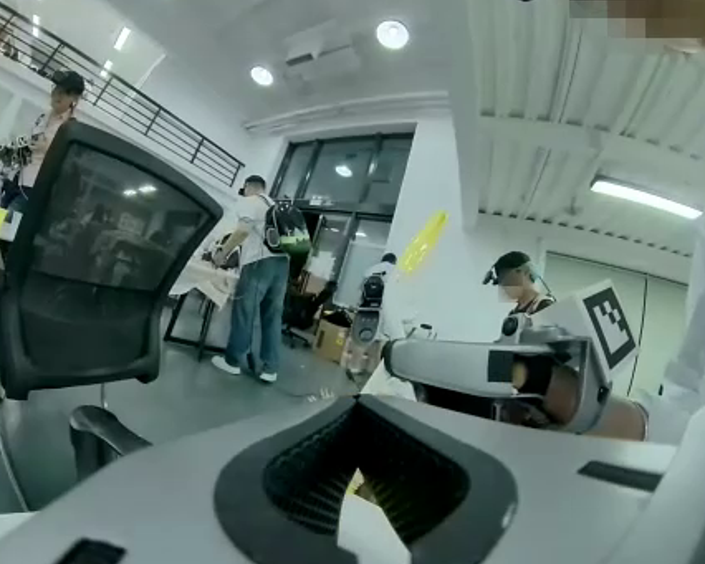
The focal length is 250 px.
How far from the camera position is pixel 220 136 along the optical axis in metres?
5.08

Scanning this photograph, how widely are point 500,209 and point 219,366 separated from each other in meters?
3.85

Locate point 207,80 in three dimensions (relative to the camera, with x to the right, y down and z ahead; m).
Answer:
(-3.216, -4.513, 4.182)

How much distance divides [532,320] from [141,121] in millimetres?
6235

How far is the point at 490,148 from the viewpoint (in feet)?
6.93

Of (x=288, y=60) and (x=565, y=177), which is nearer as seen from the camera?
(x=565, y=177)

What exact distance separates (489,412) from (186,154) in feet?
21.03

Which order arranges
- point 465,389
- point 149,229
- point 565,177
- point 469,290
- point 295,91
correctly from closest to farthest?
point 465,389 < point 149,229 < point 565,177 < point 469,290 < point 295,91

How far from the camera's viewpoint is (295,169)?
5657 millimetres

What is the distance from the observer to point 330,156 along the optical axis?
5343mm

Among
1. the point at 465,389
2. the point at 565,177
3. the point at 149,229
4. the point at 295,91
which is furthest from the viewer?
the point at 295,91

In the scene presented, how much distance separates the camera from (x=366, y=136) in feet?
16.49

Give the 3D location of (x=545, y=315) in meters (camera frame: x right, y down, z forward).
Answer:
(0.146, 0.025, 0.162)

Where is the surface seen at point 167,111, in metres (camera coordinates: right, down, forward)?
(-3.753, -3.481, 3.794)

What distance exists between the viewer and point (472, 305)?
3311 millimetres

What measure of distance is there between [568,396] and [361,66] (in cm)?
534.1

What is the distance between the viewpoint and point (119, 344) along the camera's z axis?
533 millimetres

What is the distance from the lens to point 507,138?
5.791 ft

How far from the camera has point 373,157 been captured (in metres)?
4.82

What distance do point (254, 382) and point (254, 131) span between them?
21.181 ft

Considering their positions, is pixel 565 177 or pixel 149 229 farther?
pixel 565 177

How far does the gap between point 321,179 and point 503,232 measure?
3847 mm

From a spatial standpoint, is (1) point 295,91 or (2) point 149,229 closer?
(2) point 149,229
